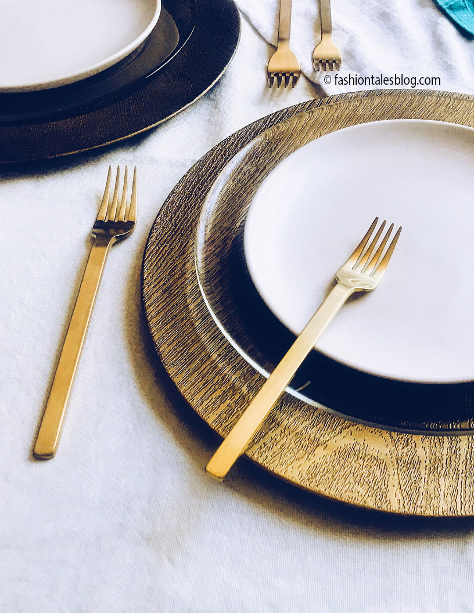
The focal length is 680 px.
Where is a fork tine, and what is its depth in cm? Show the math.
Position in the image: (105, 198)
Edges: (100, 220), (111, 166)
Span in the image = √((111 − 100)² + (220 − 166)²) = 55 px
True span ≈ 3.3 cm
Depth = focal length × true span ÷ span in the image = 680 × 3.3 ÷ 55 = 40.8 cm
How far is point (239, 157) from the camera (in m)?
0.395
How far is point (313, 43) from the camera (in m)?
0.514
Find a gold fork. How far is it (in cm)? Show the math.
Position in the image: (82, 310)
Edges: (38, 458), (126, 168)
Span in the image = √((126 − 38)² + (458 − 168)²) = 303 px
True span ≈ 15.8 cm
Depth = focal length × true span ÷ span in the image = 680 × 15.8 ÷ 303 = 35.5 cm
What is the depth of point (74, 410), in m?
0.331
